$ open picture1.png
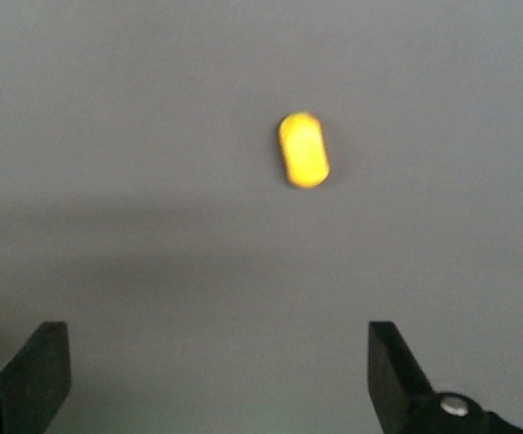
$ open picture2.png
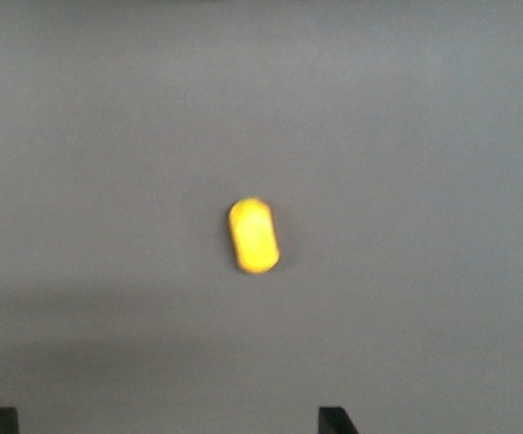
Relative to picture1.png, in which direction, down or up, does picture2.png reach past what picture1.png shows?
up

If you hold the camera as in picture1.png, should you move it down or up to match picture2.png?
up

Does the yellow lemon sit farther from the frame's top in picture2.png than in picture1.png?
yes

